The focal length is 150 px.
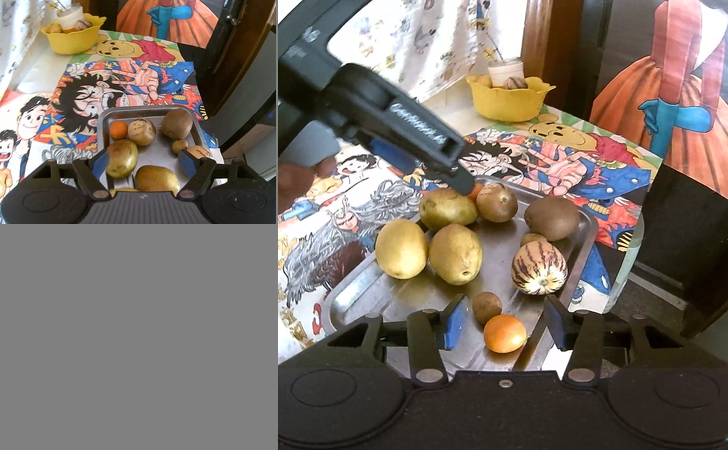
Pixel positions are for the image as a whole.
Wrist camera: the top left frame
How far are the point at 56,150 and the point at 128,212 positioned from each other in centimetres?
21.9

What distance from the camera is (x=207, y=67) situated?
0.951 meters

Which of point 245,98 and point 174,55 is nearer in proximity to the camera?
point 174,55

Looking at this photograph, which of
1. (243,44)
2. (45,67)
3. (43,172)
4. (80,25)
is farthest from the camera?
(243,44)

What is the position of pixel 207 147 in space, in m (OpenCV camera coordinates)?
(0.132, 0.067, 0.250)

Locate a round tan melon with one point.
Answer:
(142, 134)

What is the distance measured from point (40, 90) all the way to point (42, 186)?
0.324 metres

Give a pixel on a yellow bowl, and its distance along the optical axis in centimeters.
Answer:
(73,36), 33.5 centimeters

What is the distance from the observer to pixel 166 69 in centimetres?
38.0

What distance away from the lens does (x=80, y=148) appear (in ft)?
0.761

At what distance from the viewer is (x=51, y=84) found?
1.043ft

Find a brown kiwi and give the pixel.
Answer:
(176, 124)

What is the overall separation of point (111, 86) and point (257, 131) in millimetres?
784

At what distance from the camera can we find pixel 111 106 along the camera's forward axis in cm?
30.4

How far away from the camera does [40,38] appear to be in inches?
14.18

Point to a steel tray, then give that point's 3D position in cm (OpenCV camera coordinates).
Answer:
(105, 121), at (-6.1, 1.7, 26.8)

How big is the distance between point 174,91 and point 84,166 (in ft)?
1.022

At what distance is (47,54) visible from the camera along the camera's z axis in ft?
1.310

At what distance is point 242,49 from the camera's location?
62.7 centimetres

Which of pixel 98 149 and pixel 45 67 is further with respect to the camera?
pixel 45 67

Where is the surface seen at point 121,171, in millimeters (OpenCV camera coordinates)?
(-22, 79, 184)
